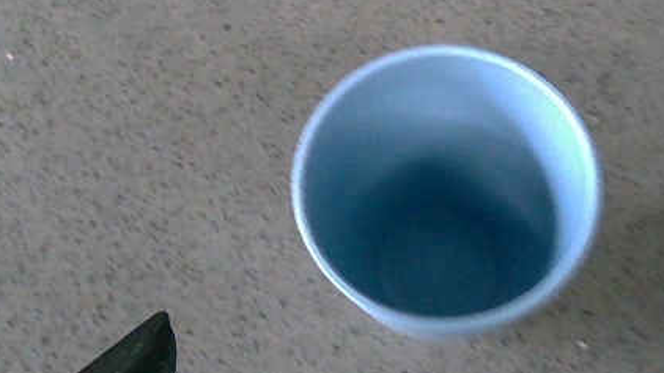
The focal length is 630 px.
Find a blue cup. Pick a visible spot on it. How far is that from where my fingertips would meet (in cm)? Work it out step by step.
Where the fingertips would meet: at (424, 337), depth ~ 10.2 cm
Blue cup: at (449, 172), depth ~ 23.1 cm
Ahead = object depth - fingertip depth = 23.1 - 10.2 = 12.9 cm
Right of the fingertips ~ 2.0 cm
Down from the fingertips ~ -3.3 cm
Straight-line distance = sqrt(ahead**2 + right**2 + down**2) = sqrt(12.9**2 + 2.0**2 + (-3.3)**2) = 13.5 cm
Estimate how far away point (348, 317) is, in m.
0.255
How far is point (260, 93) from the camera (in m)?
0.296
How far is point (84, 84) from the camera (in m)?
0.306
